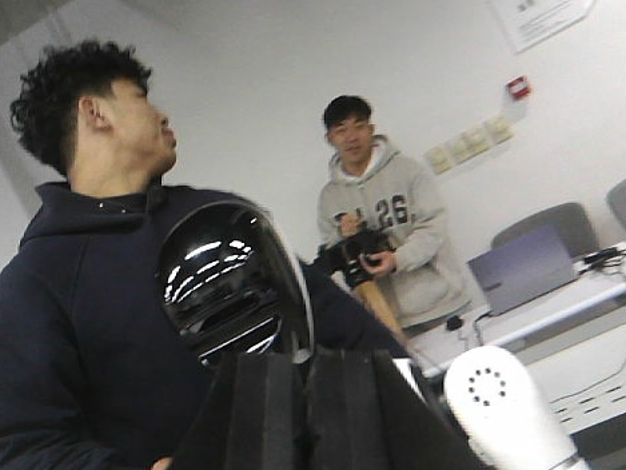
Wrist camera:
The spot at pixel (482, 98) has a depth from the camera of 11.2 ft.
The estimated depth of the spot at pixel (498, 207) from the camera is 11.3 ft.
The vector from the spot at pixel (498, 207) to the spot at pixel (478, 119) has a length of 1.5 ft.
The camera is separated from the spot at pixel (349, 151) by 8.9 ft.
